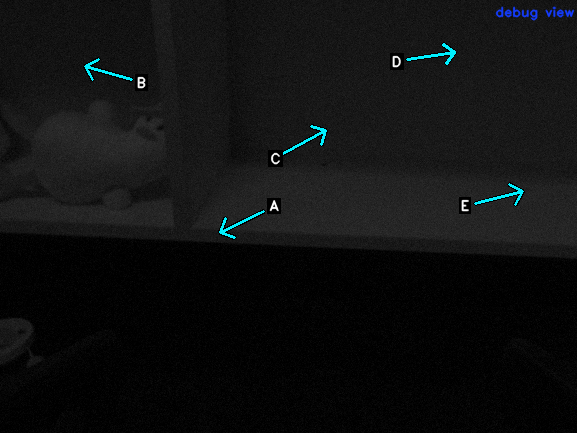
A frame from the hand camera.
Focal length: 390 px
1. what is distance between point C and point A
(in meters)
approx. 0.211 m
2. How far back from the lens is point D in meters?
approx. 0.411 m
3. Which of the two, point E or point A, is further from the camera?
point E
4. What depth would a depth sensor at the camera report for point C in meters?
approx. 0.460 m
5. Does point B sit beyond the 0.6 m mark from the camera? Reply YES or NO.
NO
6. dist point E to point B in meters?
approx. 0.472 m
